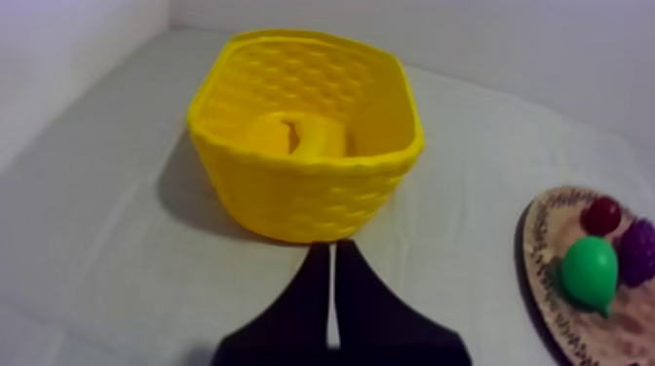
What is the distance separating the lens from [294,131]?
47.3 centimetres

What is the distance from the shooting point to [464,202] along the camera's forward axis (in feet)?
1.42

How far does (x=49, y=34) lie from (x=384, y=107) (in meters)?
0.46

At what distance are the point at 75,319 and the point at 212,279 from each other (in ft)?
0.43

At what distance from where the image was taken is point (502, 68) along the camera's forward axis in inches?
26.10

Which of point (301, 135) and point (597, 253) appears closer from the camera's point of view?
point (597, 253)

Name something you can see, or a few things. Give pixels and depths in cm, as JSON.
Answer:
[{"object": "banana", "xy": [298, 135], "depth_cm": 46.5}, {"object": "yellow basket", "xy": [307, 165], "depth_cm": 26.4}]

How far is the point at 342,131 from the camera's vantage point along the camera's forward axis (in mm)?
479

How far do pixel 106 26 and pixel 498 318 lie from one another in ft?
2.23

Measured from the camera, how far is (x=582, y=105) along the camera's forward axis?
2.212 ft

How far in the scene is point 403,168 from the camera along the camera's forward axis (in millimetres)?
298

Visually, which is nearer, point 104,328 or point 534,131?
point 104,328

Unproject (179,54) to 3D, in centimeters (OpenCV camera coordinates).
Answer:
(-27.2, -24.3, 63.0)

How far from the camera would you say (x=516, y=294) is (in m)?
0.34

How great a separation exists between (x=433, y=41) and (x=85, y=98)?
0.62 meters

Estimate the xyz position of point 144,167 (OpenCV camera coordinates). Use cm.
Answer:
(-21.4, -2.1, 40.5)

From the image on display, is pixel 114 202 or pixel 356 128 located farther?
pixel 356 128

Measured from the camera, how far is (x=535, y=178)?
496 mm
